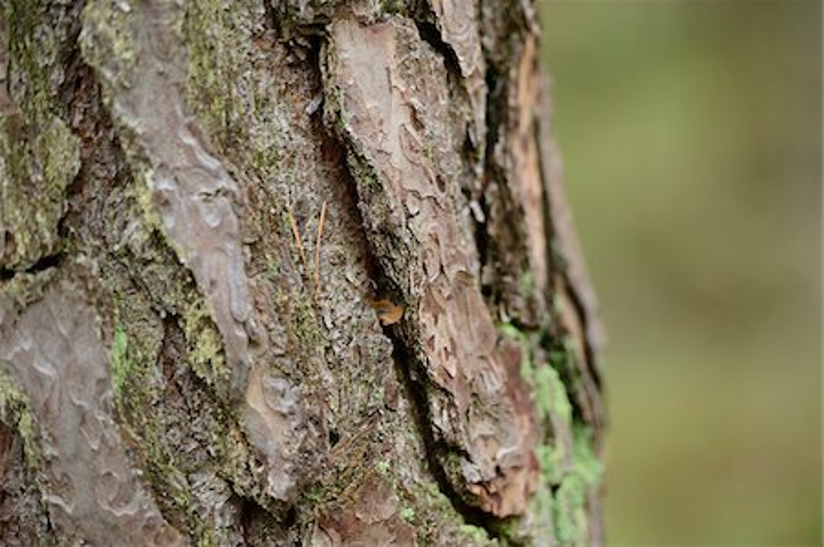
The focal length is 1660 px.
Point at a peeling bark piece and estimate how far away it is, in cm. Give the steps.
Position in the image: (429, 253)
Edges: (363, 26), (506, 513)
Apparent span = sqrt((506 - 363)**2 + (513 - 26)**2) = 508 px
True span ~ 24.5 cm
Depth = focal length * true span / apparent span = 1660 * 24.5 / 508 = 80.1 cm
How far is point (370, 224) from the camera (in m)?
0.785
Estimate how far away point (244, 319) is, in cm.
74.6
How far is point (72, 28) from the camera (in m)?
0.738
